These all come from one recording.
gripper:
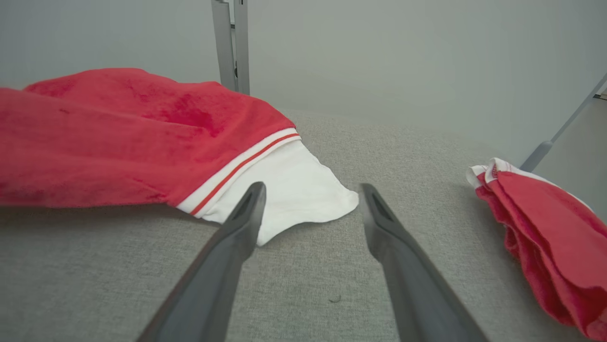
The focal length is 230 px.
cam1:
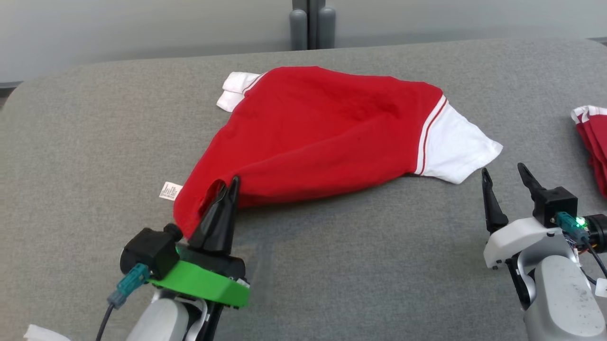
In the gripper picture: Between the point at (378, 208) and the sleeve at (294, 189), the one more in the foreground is the point at (378, 208).
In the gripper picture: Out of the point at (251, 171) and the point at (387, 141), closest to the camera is the point at (251, 171).
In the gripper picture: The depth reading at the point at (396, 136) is 13 inches.
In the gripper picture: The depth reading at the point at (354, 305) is 6 inches.
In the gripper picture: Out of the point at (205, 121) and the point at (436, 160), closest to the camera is the point at (205, 121).
